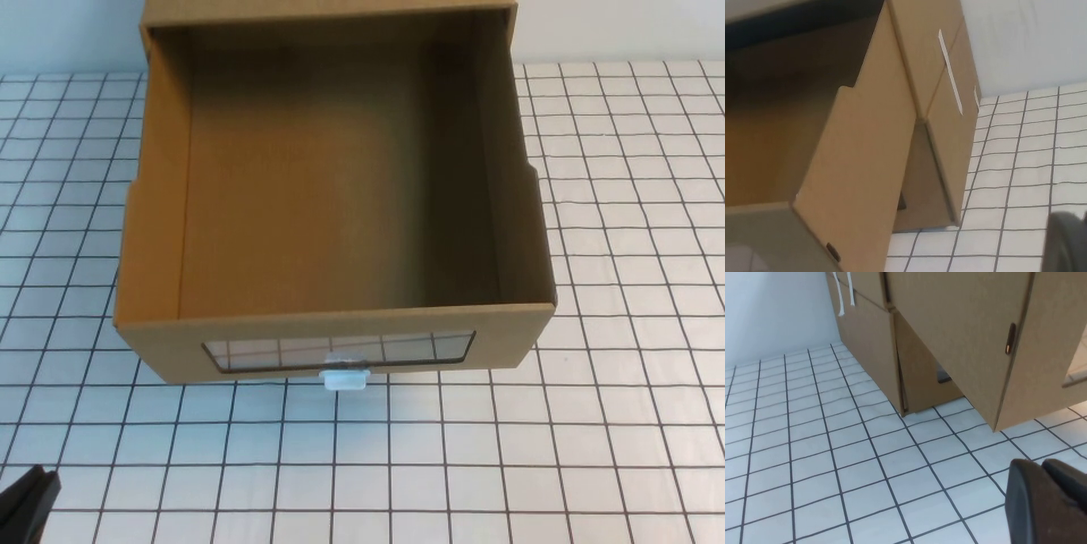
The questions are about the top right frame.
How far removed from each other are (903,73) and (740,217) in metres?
0.22

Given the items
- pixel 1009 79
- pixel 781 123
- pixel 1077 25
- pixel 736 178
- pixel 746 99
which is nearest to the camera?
pixel 736 178

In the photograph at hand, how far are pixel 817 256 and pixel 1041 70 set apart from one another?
1.836ft

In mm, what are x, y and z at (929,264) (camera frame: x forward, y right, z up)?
(492, 25, -133)

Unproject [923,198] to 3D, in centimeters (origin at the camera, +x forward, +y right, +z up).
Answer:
(51.7, 1.9, -6.8)

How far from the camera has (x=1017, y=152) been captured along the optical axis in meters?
0.62

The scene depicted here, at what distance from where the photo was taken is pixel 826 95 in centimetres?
55.8

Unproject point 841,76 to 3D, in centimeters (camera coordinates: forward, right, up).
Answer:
(57.8, -7.7, 7.2)

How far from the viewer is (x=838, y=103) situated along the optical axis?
304mm

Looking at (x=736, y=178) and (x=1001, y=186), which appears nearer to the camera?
(x=736, y=178)

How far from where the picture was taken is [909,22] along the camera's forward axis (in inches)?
17.77

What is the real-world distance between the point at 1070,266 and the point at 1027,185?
1.601 ft

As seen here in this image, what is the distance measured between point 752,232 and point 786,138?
0.26 m

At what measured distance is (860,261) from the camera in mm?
309

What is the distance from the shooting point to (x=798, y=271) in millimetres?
297

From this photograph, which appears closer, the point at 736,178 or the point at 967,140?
the point at 736,178

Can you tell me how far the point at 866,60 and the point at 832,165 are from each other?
0.10 meters

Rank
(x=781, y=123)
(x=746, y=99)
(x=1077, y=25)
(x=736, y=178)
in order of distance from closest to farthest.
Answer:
(x=736, y=178), (x=781, y=123), (x=746, y=99), (x=1077, y=25)

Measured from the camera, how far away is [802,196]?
0.25m

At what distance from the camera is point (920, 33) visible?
1.585ft

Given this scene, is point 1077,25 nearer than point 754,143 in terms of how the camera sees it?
No

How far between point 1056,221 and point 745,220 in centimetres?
20.1

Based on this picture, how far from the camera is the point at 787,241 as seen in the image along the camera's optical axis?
0.27m
